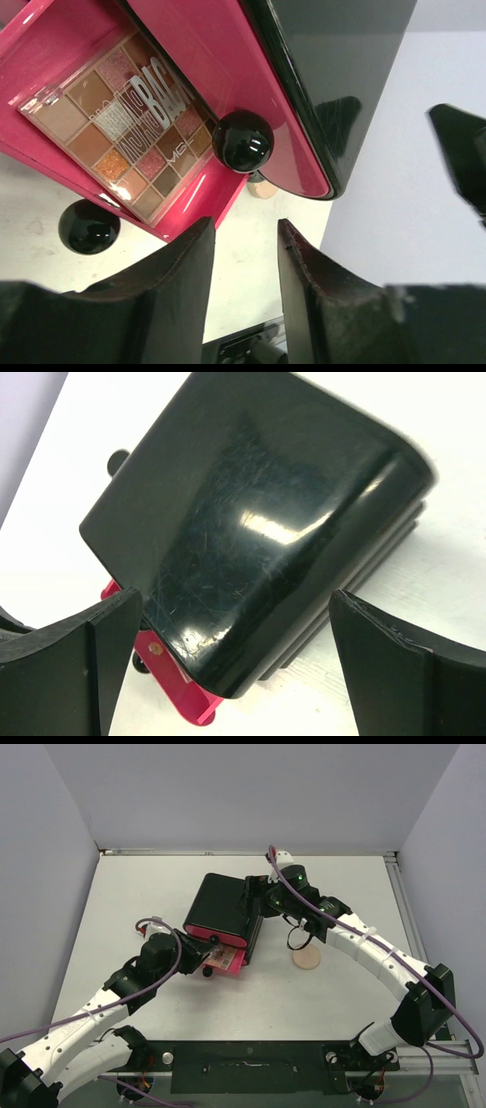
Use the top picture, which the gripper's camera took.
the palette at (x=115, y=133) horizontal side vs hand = left
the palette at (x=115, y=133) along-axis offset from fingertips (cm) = 6
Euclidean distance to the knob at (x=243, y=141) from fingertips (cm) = 4
